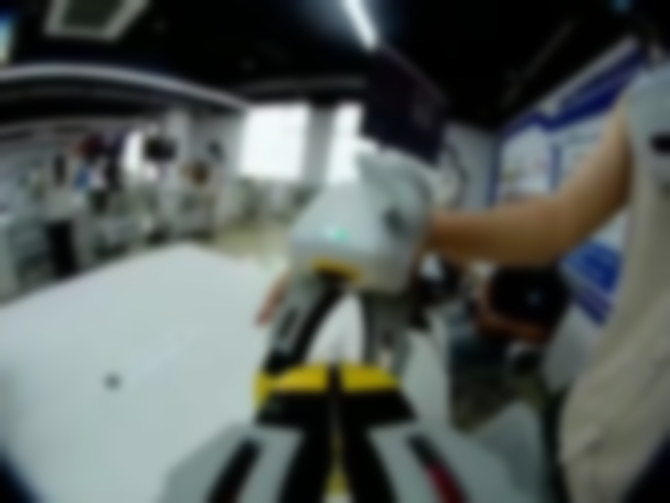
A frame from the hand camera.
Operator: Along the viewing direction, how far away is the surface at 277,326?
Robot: Looking through the camera, the surface at 277,326 is about 175mm away.
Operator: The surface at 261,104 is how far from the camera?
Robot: The distance from the camera to the surface at 261,104 is 4960mm.
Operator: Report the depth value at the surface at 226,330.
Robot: The scene depth at the surface at 226,330 is 553mm.
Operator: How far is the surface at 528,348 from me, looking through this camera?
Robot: The surface at 528,348 has a depth from the camera of 774mm.
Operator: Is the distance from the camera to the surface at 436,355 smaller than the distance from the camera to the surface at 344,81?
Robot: yes
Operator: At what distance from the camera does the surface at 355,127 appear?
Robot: The surface at 355,127 has a depth from the camera of 4586mm.
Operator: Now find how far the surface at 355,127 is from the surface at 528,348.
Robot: The vector from the surface at 528,348 to the surface at 355,127 has a length of 4836mm.
